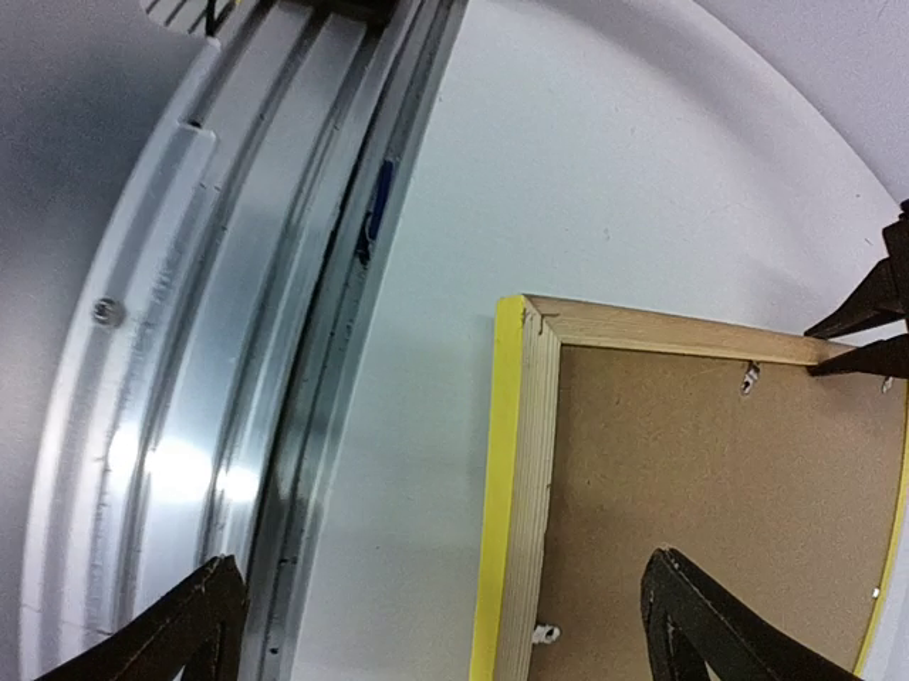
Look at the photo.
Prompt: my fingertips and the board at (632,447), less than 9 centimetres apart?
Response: no

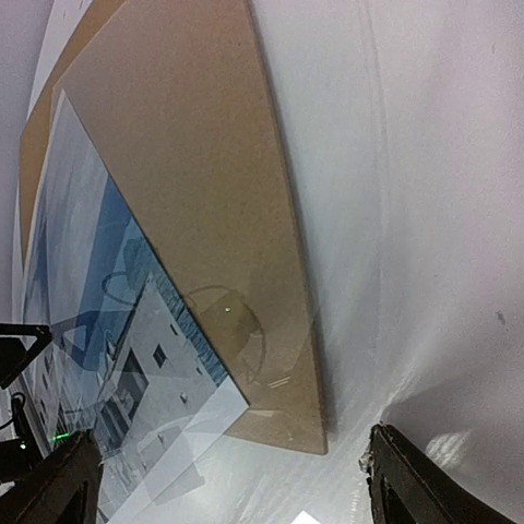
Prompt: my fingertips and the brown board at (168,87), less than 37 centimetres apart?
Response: yes

